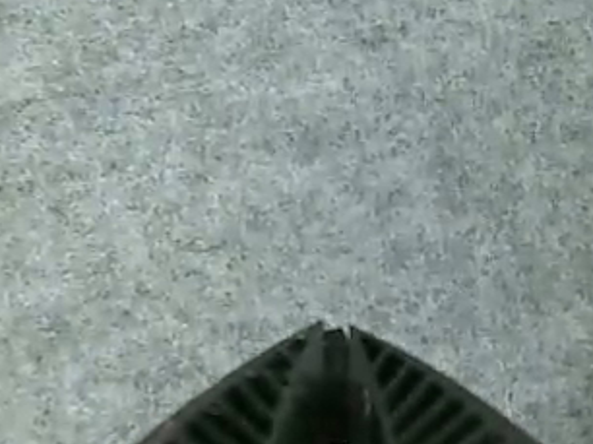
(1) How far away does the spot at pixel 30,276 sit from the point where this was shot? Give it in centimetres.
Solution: It's roughly 20.3 centimetres from the lens.
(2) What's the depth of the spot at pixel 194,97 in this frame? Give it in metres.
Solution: Approximately 0.208 metres.
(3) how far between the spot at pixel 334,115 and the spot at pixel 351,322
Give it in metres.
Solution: ~0.048 metres
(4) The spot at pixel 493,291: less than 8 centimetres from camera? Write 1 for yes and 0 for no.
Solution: 0
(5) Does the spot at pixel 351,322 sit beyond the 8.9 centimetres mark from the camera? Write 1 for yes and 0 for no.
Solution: 1
